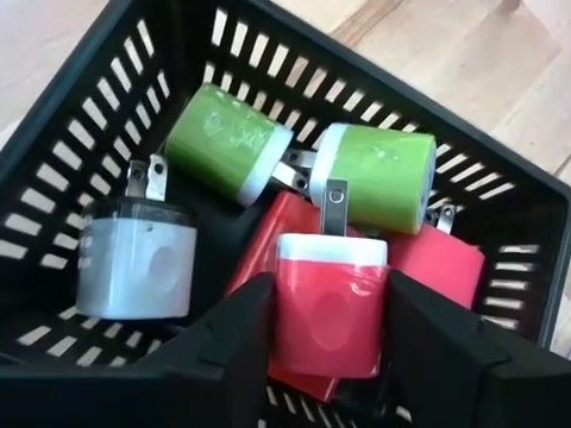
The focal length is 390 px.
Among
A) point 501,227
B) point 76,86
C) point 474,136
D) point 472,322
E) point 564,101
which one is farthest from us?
point 564,101

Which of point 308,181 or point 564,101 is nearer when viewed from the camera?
point 308,181

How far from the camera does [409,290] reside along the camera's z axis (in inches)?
3.52

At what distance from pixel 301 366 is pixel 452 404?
3.7 centimetres

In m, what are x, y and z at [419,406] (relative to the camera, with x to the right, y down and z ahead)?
(0.029, 0.042, 0.082)

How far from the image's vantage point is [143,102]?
0.416ft

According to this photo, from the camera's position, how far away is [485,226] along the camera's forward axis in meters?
0.15

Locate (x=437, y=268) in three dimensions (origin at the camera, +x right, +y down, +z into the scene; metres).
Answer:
(0.051, 0.018, 0.128)

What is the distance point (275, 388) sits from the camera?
0.415 feet

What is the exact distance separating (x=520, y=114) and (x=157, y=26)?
7.23 inches

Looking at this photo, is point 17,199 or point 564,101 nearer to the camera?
point 17,199

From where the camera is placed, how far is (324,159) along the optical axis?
0.12 metres

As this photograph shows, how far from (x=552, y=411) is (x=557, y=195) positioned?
0.10 m

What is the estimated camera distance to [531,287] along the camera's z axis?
12.4cm

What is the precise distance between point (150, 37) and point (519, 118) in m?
0.18

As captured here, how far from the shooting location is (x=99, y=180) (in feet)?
0.41

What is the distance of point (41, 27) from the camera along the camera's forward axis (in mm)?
144
